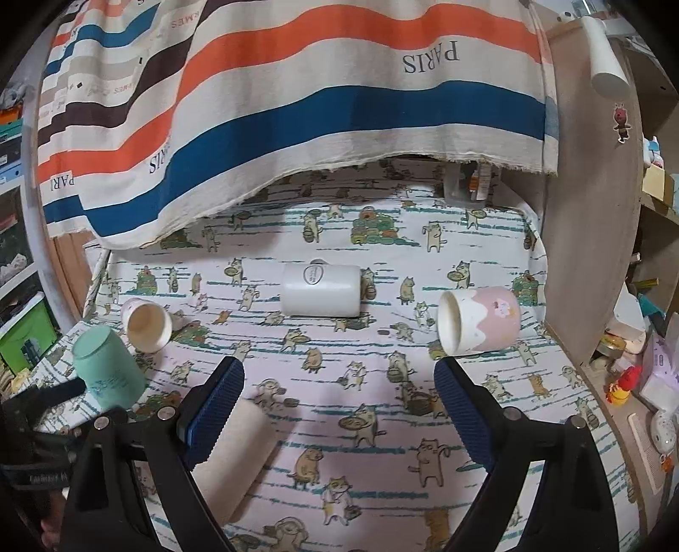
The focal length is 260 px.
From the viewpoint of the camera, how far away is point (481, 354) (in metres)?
0.298

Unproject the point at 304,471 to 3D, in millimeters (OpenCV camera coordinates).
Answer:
(-31, 160, 183)

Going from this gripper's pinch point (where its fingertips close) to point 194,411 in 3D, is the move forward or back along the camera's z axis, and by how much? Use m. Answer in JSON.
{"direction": "back", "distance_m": 0.059}

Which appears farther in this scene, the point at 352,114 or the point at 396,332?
the point at 396,332

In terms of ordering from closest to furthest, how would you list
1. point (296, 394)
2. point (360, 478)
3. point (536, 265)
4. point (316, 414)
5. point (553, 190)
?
1. point (360, 478)
2. point (316, 414)
3. point (296, 394)
4. point (553, 190)
5. point (536, 265)

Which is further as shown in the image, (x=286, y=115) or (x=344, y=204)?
(x=344, y=204)

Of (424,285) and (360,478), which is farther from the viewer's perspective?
(424,285)

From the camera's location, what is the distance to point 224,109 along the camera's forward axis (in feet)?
0.830

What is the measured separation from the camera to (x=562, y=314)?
293 mm

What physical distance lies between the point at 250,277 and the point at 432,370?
33.9 cm

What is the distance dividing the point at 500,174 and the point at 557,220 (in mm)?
140

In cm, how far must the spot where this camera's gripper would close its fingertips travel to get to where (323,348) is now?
20.9

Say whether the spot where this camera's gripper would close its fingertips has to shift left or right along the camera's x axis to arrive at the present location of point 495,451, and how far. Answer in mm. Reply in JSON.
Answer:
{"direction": "right", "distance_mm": 44}

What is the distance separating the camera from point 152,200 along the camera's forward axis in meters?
0.358

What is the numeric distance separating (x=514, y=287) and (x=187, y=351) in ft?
1.804

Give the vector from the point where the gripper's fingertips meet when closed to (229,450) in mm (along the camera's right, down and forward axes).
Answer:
(-83, 85, 24)

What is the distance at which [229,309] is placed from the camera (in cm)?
42.9

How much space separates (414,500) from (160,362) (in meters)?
0.361

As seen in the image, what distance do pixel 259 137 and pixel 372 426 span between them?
14.73 inches

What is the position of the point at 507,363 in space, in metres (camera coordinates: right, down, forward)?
(0.217, 0.099, 0.276)

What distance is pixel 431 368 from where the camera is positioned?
0.290 m

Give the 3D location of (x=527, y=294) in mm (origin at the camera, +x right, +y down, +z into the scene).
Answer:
(341, 14, 385)

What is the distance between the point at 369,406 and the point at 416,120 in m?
0.402

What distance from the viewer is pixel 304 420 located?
0.768ft

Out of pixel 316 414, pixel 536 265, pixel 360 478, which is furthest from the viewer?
pixel 536 265

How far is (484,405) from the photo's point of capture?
7.1 cm

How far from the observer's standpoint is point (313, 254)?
43.4 cm
